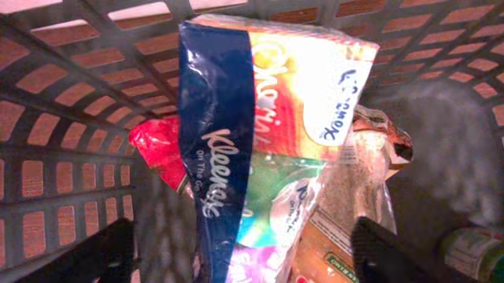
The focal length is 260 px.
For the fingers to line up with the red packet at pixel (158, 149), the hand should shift 8.0 cm to the left.
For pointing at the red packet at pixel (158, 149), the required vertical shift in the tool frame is down.
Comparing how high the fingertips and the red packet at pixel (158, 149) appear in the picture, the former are lower.
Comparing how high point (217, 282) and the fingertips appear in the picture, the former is lower.
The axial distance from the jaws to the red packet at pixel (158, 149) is 12.2 cm.
